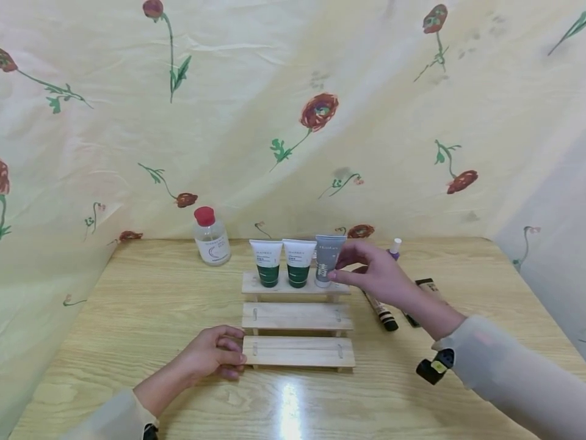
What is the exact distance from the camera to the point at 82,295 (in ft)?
2.004

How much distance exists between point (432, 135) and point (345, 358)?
479mm

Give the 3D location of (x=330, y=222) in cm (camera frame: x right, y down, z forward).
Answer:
(9.4, 0.7, 76.0)

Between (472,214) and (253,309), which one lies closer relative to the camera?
(253,309)

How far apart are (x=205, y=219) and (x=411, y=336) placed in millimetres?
491

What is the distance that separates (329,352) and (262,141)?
1.473 ft

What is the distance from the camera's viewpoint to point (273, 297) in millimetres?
640

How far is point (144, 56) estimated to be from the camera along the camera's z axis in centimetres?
41.6

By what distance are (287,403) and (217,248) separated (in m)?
0.365

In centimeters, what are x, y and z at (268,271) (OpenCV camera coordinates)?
(-4.3, 10.1, 50.7)

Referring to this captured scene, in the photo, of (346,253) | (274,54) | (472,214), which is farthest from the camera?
(472,214)

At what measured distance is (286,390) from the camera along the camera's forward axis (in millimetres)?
510

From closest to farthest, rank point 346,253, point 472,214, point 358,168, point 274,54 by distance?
point 274,54, point 346,253, point 358,168, point 472,214

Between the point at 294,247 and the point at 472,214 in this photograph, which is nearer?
the point at 294,247

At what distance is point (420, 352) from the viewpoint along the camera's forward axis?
22.37 inches

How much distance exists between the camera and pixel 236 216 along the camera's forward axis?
28.49 inches

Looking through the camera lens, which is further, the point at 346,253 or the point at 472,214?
the point at 472,214

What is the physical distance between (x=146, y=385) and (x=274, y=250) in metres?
0.291

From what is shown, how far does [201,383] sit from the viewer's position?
49.9cm

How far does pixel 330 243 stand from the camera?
459 mm

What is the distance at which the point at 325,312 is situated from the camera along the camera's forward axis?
540 mm

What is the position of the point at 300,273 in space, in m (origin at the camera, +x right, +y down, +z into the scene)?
(0.012, 0.103, 0.508)

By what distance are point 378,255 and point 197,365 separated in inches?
13.51
